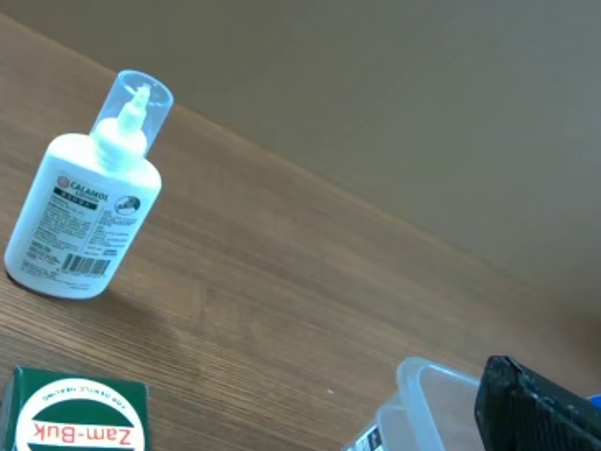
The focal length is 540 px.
Depth reading at the label at column 93, row 218?
11.1 in
For the TCP to reach the green Zam-Buk box at column 74, row 417, what translation is needed in the TCP frame?
2.6 in to the left; 4.7 in down; 3.8 in forward
hmm, the label at column 93, row 218... left of my hand or right?
left
